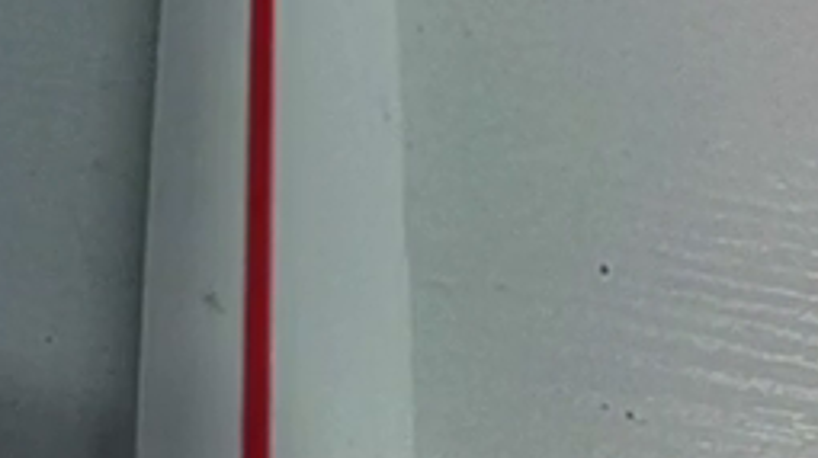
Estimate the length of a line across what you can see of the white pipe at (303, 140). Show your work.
Real size ~ 2.7 cm
Opposite edges: (155, 140), (399, 140)
Apparent size = 399 - 155 = 244 px
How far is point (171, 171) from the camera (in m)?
0.12
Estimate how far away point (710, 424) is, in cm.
10.7
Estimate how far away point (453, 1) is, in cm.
13.4
